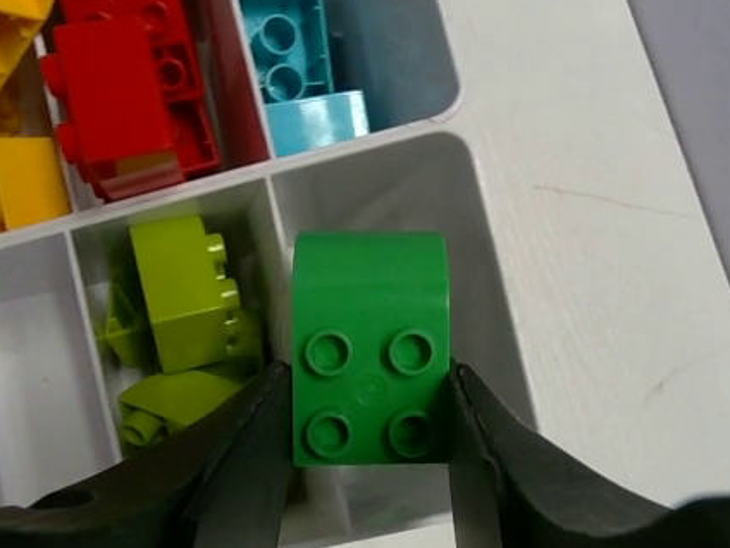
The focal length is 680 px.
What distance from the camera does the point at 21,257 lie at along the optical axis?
0.645 ft

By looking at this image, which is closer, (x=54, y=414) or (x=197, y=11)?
(x=197, y=11)

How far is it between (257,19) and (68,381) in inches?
5.85

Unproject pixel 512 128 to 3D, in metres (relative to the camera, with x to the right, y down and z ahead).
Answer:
(0.073, -0.072, 0.335)

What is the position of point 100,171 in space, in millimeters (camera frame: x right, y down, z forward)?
(-61, -23, 159)

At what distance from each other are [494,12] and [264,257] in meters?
0.221

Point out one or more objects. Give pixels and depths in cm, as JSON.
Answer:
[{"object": "dark green brick", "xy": [372, 350], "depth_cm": 13.8}]

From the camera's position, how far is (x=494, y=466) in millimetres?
88

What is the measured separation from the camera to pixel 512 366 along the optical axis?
0.545 ft

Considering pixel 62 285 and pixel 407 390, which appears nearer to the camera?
pixel 407 390

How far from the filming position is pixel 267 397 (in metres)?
0.124

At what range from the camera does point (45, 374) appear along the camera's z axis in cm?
25.3

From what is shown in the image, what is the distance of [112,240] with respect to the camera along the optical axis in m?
0.193

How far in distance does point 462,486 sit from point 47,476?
19.0 cm

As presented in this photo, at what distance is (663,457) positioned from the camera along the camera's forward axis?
327mm

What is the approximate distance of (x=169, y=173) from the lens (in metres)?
0.169

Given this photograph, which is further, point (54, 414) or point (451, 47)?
point (54, 414)

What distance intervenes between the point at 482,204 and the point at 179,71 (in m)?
0.101
